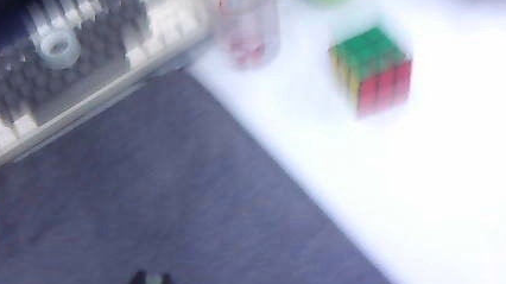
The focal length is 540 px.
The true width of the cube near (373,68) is 63 millimeters.
